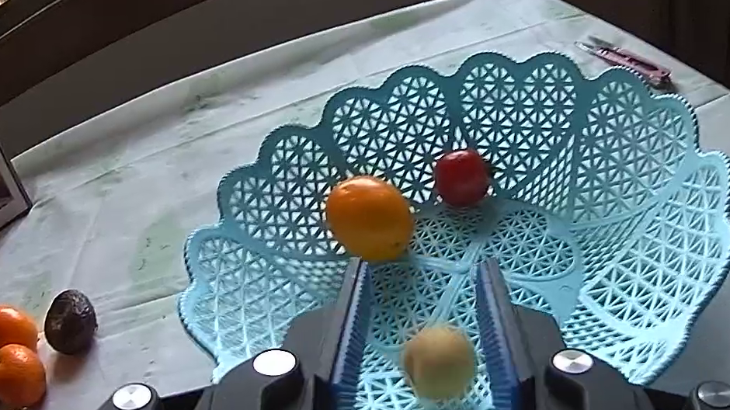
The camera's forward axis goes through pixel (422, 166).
Could you estimate the x, y, z coordinates of the small brown kiwi relative to the camera? I'd like them in cm, and the axes are x right, y down, z forward.
Answer: 0.7, 6.5, 14.1
